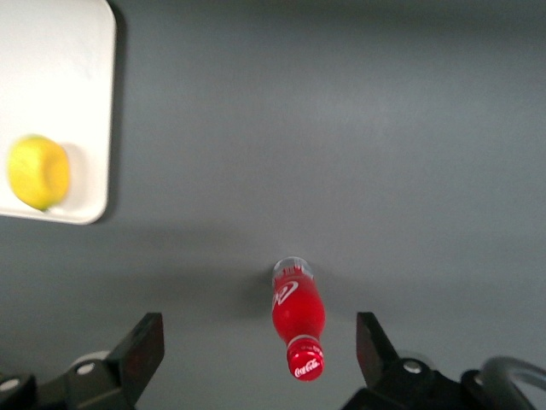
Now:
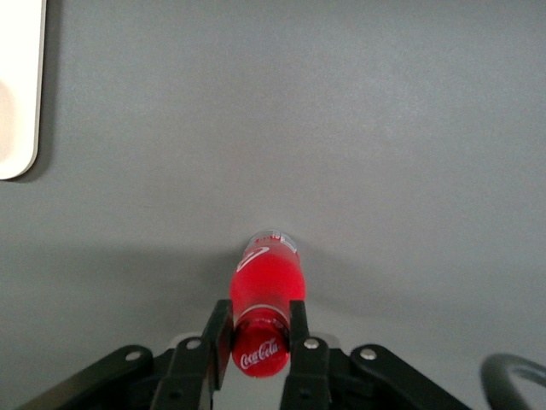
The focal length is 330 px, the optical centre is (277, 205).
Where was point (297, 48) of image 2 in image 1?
[310, 117]
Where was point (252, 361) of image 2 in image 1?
[302, 372]
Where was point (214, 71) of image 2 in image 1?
[245, 136]
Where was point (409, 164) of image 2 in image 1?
[397, 205]
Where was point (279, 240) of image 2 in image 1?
[301, 270]
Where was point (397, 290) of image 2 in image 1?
[388, 300]
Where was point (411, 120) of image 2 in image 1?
[399, 171]
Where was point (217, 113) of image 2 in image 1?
[248, 168]
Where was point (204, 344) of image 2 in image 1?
on the gripper
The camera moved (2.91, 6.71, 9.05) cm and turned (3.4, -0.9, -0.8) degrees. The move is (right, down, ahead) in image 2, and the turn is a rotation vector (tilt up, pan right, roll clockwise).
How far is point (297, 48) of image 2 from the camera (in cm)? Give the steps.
Match in image 1: (310, 117)
Lens distortion: small
With the camera's turn undone = (310, 117) rotated by (-3.4, 0.9, 0.8) degrees = (316, 138)
Shift in y = 138 − 48 = 90 px
Pixels from centre = 138 − 205 = -67 px
Depth = (focal length × move down − pixels from centre × move ahead) / shift = (330 × 6.71 − (-67) × 9.05) / 90 = (2214.3 − (-606.35)) / 90 = 2820.65 / 90 = 31.3 cm
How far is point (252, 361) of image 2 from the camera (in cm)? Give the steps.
Match in image 1: (302, 372)
Lens distortion: small
With the camera's turn undone = (302, 372) rotated by (-3.4, 0.9, 0.8) degrees = (306, 398)
Shift in x = 306 − 252 = 54 px
Pixels from centre = 306 − 277 = 29 px
Depth = (focal length × move right − pixels from centre × move ahead) / shift = (330 × 2.91 − 29 × 9.05) / 54 = (960.3 − 262.45) / 54 = 697.85 / 54 = 12.9 cm
